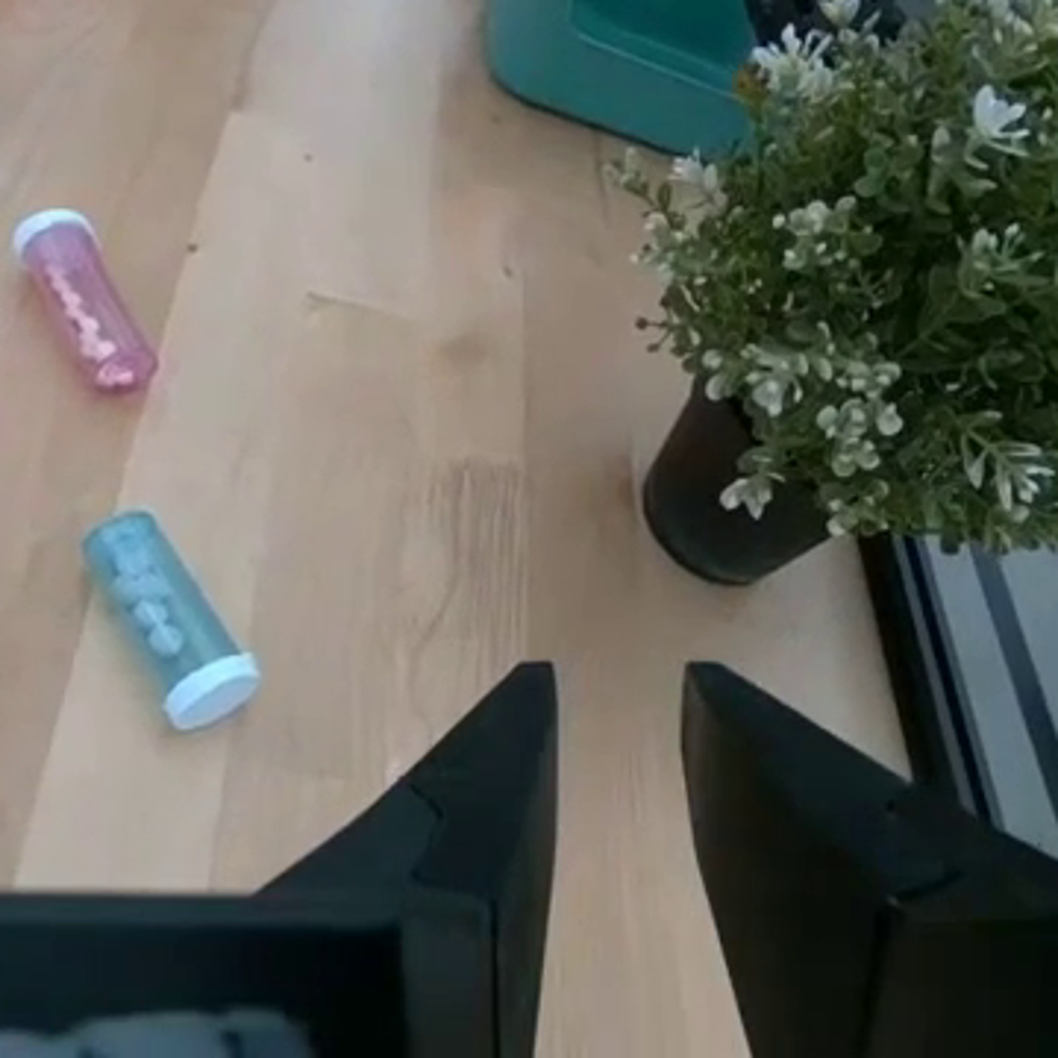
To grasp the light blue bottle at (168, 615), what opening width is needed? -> 2.4 cm
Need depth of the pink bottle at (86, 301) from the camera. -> 32.1 cm
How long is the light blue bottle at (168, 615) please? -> 6.6 cm
